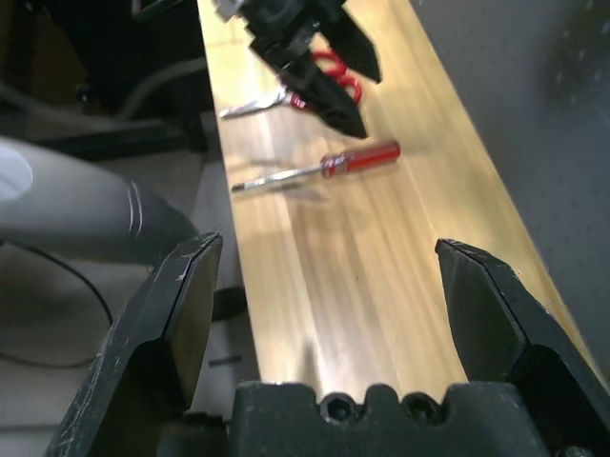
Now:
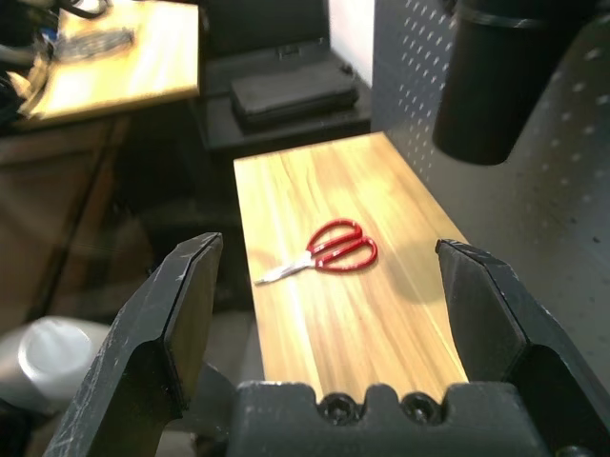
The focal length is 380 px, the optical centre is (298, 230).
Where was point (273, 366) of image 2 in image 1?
[243, 207]
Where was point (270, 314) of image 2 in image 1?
[240, 153]
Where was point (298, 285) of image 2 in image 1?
[272, 123]
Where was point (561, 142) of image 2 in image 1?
out of view
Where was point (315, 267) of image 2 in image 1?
[292, 105]
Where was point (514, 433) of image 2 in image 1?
on the gripper
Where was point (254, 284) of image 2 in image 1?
[222, 118]
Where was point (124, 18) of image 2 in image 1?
out of view
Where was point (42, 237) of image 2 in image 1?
out of view
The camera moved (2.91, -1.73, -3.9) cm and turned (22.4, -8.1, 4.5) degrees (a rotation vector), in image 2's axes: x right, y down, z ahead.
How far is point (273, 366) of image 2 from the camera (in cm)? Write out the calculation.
Match in image 1: (243, 207)
Lens distortion: small
Corrected for the turn = (243, 207) rotated by (-22.4, 8.1, -4.5) degrees = (301, 362)
Shift in x = 301 − 273 = 28 px
Pixels from centre = 301 − 298 = 3 px
Depth = (focal length × move right − pixels from centre × move ahead) ÷ shift = (380 × 2.91 − 3 × (-3.9)) ÷ 28 = (1105.8 − (-11.7)) ÷ 28 = 1117.5 ÷ 28 = 39.9 cm
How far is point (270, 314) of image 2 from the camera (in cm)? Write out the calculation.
Match in image 1: (240, 153)
Lens distortion: small
Corrected for the turn = (240, 153) rotated by (-22.4, 8.1, -4.5) degrees = (295, 306)
Shift in x = 295 − 270 = 25 px
Pixels from centre = 295 − 298 = -3 px
Depth = (focal length × move right − pixels from centre × move ahead) ÷ shift = (380 × 2.91 − (-3) × (-3.9)) ÷ 25 = (1105.8 − 11.7) ÷ 25 = 1094.1 ÷ 25 = 43.8 cm
